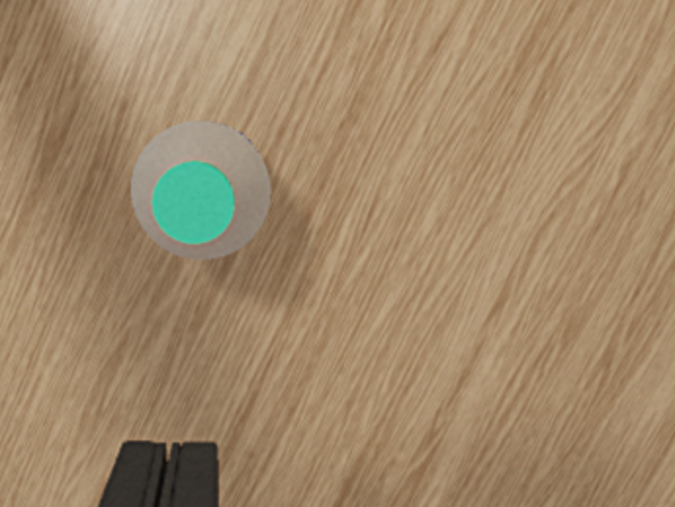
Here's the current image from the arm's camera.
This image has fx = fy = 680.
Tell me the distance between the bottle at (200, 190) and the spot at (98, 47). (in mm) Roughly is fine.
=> Around 189 millimetres.
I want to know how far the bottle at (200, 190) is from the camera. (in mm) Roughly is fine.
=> Around 248 millimetres.
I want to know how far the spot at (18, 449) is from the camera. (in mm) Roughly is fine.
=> Around 421 millimetres.
